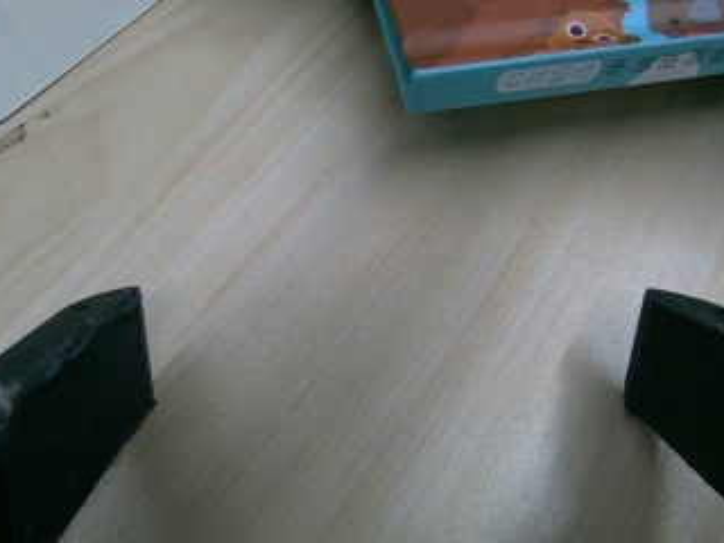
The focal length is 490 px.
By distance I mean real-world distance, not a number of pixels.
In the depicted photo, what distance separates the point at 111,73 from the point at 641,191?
0.471 ft

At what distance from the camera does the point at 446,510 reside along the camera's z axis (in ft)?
0.29

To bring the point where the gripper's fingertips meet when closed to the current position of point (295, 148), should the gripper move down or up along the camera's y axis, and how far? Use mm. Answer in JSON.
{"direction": "up", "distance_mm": 39}

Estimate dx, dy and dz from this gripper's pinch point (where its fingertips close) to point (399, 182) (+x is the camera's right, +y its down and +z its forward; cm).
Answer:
(0.4, -2.9, 0.7)

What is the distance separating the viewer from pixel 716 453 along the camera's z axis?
0.236ft

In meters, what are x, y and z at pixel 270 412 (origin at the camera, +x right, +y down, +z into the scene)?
(-0.018, 0.028, 0.095)

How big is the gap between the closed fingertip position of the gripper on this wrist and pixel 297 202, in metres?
0.03

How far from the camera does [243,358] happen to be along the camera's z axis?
0.10 m

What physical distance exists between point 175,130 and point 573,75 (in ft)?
0.31

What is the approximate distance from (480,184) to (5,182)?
11.7 centimetres

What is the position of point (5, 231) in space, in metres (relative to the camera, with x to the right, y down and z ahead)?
(-0.084, -0.009, 0.111)

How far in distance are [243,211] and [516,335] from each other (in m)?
0.07

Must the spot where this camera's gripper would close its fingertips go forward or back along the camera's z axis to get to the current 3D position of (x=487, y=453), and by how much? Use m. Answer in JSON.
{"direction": "back", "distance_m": 0.020}

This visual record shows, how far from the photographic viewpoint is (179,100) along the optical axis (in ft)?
0.43

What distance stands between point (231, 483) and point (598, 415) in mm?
72

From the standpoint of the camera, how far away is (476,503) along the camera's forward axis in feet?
0.29

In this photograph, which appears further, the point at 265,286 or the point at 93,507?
the point at 265,286

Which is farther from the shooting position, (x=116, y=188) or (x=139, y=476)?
(x=116, y=188)

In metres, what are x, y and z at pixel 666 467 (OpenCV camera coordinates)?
(0.057, 0.037, 0.094)

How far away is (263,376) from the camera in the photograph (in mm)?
99

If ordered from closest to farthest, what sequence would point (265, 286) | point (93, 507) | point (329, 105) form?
1. point (93, 507)
2. point (265, 286)
3. point (329, 105)

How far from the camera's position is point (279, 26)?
14.5 centimetres

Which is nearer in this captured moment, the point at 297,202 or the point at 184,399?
the point at 184,399

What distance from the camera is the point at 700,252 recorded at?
11.5 cm

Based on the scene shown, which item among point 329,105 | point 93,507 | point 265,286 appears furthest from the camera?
point 329,105

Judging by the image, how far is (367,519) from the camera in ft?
0.29

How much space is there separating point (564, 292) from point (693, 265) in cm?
3.1
